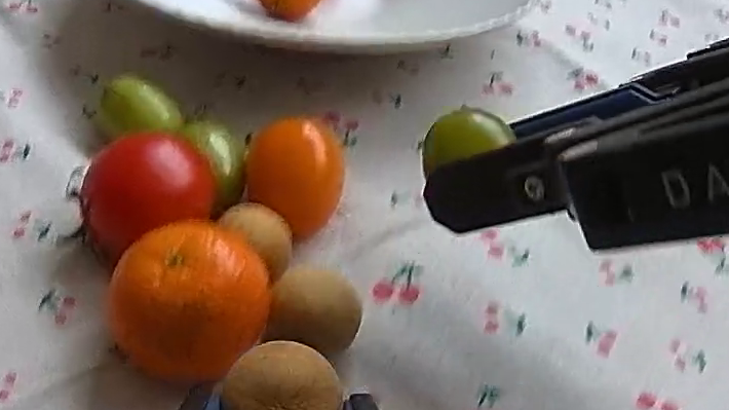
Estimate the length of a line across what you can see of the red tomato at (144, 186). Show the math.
Real size: about 4.0 cm
Endpoints: (82, 214), (205, 160)
Apparent size = sqrt((205 - 82)^2 + (214 - 160)^2) = 134 px
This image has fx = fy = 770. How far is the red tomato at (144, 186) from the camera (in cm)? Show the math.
Distance = focal length * real size / apparent size = 770 * 4.0 / 134 = 23.0 cm
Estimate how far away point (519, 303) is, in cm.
23.5
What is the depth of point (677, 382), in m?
0.214
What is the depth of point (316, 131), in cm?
25.0
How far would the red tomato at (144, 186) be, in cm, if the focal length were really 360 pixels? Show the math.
Distance = focal length * real size / apparent size = 360 * 4.0 / 134 = 10.7 cm
